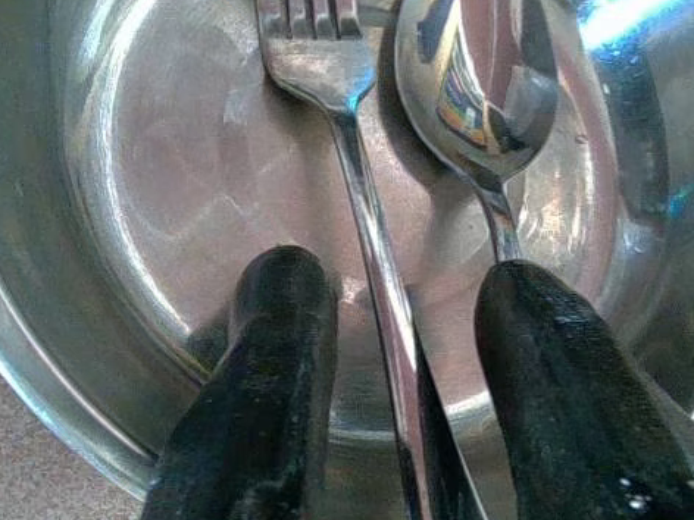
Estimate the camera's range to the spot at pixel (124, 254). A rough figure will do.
~11cm
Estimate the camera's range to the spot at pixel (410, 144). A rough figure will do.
~14cm
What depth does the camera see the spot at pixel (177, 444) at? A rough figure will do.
~6cm
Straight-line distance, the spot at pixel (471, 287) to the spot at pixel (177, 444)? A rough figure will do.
~9cm
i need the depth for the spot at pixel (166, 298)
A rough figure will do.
~11cm
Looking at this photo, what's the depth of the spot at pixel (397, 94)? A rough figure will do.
~14cm
